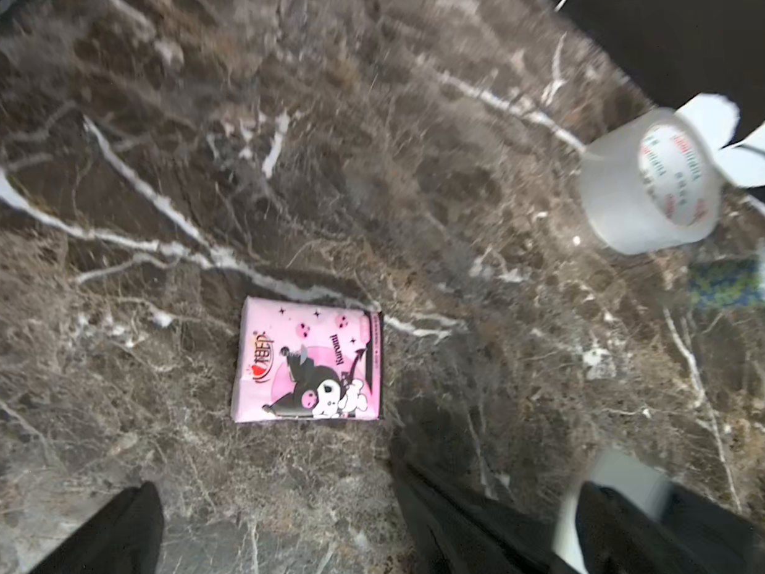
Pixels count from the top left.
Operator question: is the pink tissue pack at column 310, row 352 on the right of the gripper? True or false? false
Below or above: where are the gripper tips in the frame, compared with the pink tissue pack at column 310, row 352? Below.
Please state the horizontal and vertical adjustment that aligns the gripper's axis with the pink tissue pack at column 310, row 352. 32 millimetres left, 36 millimetres down.
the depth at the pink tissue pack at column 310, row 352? 201 millimetres.
